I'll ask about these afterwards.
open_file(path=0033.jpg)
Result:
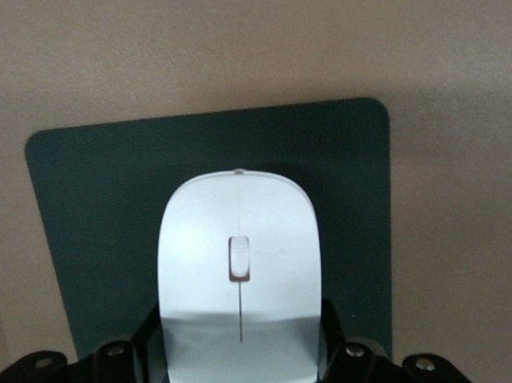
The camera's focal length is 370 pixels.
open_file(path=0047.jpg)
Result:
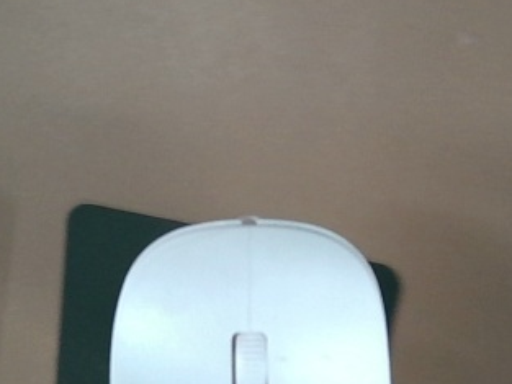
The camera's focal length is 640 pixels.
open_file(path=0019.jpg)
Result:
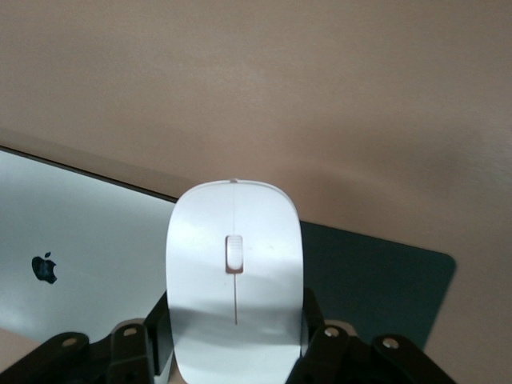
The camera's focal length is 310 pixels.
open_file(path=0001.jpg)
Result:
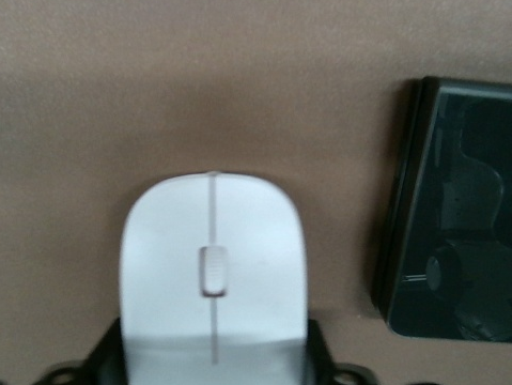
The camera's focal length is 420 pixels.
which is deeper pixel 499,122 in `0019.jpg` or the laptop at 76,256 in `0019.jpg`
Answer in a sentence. Seen from the camera, of pixel 499,122 in `0019.jpg` and the laptop at 76,256 in `0019.jpg` the further one is the laptop at 76,256 in `0019.jpg`.
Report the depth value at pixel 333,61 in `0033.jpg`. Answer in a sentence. The camera is separated from pixel 333,61 in `0033.jpg` by 15.8 cm.
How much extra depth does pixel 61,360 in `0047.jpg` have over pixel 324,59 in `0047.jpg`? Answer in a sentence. Taking pixel 324,59 in `0047.jpg` as the reference, pixel 61,360 in `0047.jpg` is farther away by 5.1 cm.
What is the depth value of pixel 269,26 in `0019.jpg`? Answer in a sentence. Looking through the camera, pixel 269,26 in `0019.jpg` is about 22.8 cm away.
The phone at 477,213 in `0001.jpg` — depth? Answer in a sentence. Relative to the camera, the phone at 477,213 in `0001.jpg` sits at a depth of 12.9 cm.
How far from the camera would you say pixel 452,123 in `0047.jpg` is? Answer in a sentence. From the lens, pixel 452,123 in `0047.jpg` is about 26.7 cm away.
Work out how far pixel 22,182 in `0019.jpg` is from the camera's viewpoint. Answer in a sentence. The distance from the camera to pixel 22,182 in `0019.jpg` is 29.5 cm.
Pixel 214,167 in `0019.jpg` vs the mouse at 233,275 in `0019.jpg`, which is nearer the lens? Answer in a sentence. Between pixel 214,167 in `0019.jpg` and the mouse at 233,275 in `0019.jpg`, the one that comes first in depth is the mouse at 233,275 in `0019.jpg`.
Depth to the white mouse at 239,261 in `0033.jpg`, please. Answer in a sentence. From where the picture was taken, the white mouse at 239,261 in `0033.jpg` is about 12.5 cm away.
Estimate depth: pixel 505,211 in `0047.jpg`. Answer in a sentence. Pixel 505,211 in `0047.jpg` has a depth from the camera of 26.6 cm.
